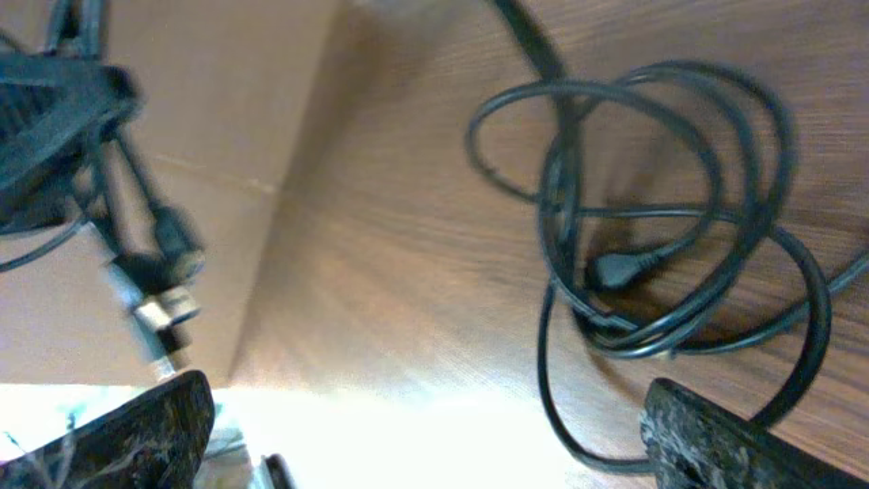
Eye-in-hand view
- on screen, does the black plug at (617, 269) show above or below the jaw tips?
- above
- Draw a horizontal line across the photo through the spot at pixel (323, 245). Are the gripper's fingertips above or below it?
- below
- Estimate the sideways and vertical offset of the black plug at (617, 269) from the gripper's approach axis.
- right 9.9 centimetres and down 3.9 centimetres
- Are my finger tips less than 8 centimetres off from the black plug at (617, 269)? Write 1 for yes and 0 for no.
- 0
